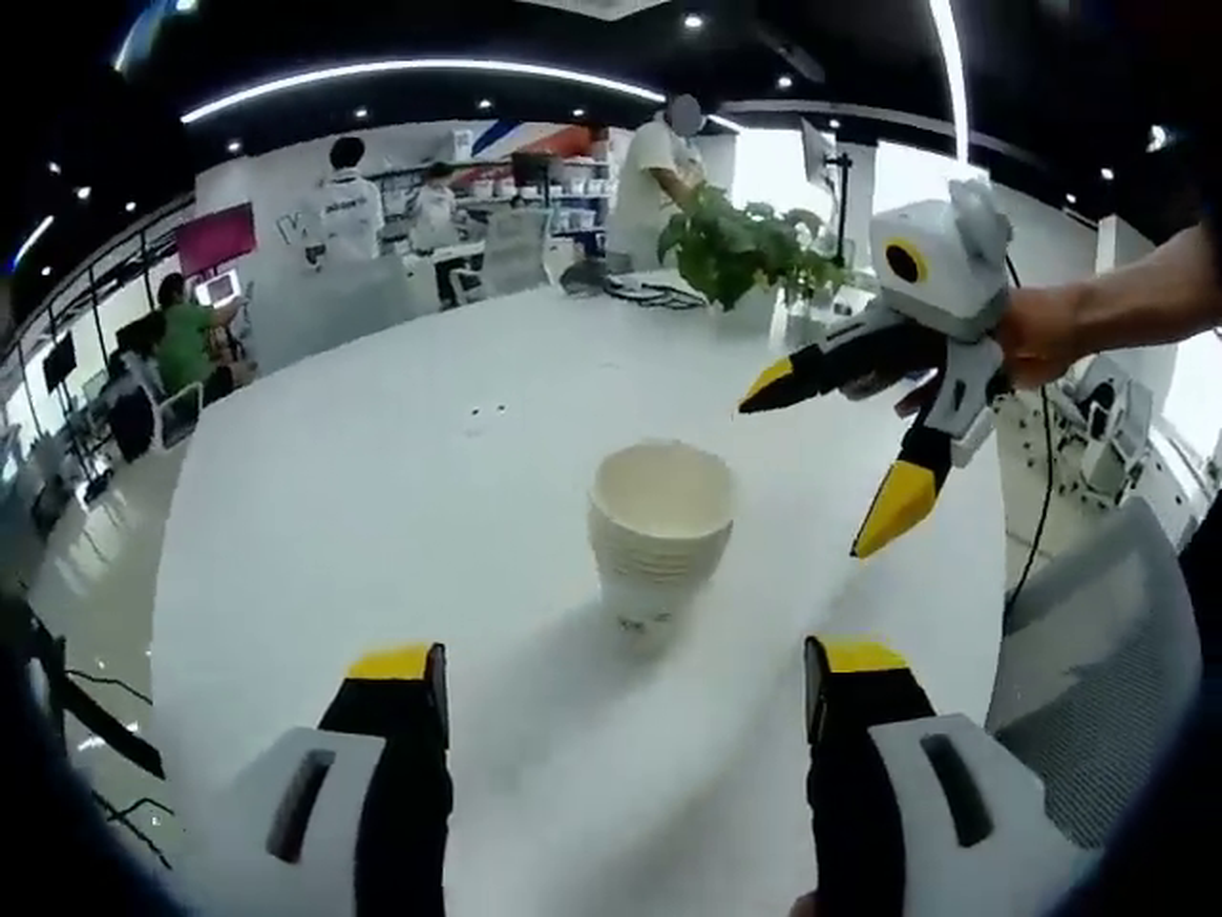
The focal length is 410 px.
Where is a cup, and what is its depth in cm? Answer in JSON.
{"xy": [659, 516], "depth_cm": 18.9}
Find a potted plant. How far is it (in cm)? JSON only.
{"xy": [745, 256], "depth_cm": 67.5}
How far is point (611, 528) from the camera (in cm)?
17.8
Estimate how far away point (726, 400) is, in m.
0.53
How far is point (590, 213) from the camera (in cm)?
479.3
